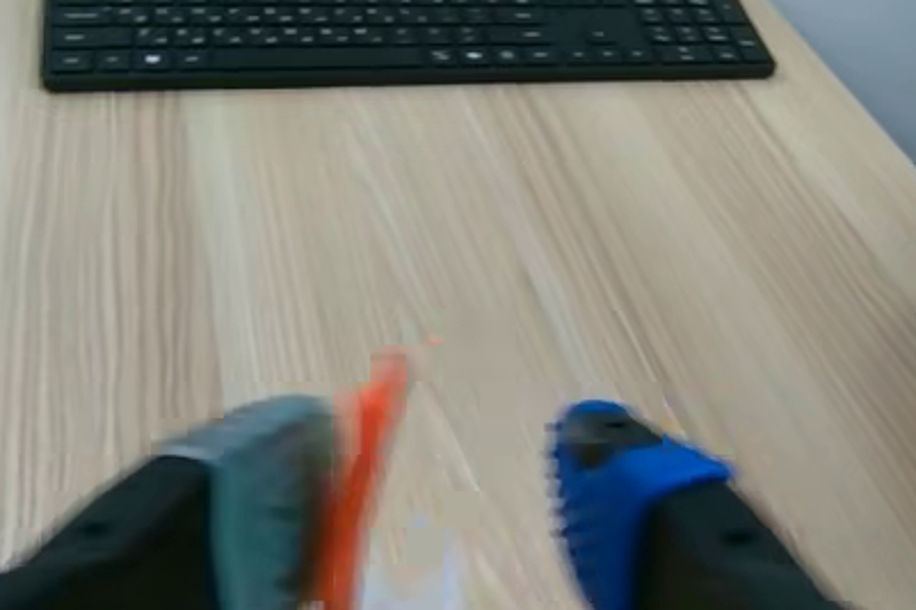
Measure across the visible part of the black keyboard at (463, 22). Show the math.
Real size ≈ 41.1 cm
Edge pixels: (44, 22), (750, 22)
Apparent size = 750 - 44 = 706 px
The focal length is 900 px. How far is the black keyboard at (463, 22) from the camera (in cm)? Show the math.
Distance = focal length · real size / apparent size = 900 · 41.1 / 706 = 52.4 cm
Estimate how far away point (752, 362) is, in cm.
40.3
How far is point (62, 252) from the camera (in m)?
0.384
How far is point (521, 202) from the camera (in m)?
0.448
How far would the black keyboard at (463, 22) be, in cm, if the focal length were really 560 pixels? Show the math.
Distance = focal length · real size / apparent size = 560 · 41.1 / 706 = 32.6 cm
